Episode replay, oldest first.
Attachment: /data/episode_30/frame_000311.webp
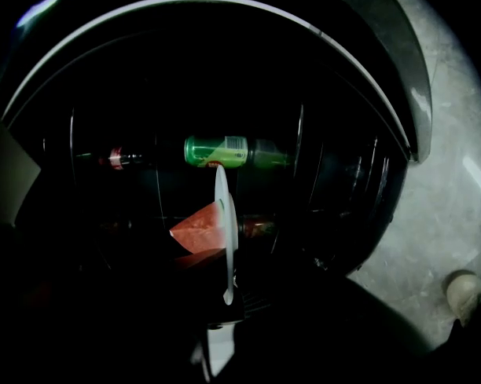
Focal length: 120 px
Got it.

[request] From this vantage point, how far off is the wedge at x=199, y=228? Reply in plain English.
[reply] That's 11.4 cm.
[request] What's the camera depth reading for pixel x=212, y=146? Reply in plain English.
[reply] It's roughly 17.0 cm from the lens.
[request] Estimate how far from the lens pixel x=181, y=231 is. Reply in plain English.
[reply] The depth is 11.6 cm.
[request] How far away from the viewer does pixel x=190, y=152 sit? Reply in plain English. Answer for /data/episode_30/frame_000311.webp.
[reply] Close to 16.7 cm.
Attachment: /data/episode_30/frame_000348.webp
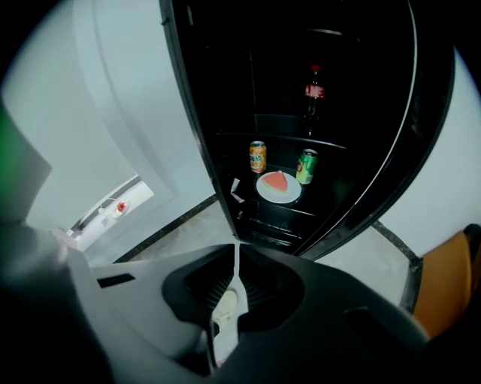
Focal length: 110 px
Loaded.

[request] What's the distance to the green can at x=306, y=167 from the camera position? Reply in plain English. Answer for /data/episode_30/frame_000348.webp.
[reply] It's 34.6 cm away.
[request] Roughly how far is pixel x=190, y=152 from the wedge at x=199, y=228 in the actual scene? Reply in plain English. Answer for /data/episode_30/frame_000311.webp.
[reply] Around 11.6 cm.
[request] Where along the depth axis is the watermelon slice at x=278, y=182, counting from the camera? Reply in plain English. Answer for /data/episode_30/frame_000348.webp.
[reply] It's roughly 35.7 cm from the lens.
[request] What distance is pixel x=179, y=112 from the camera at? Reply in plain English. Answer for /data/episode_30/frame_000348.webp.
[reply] 47.0 cm.
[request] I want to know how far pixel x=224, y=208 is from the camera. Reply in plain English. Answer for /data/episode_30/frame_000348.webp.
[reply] 41.4 cm from the camera.
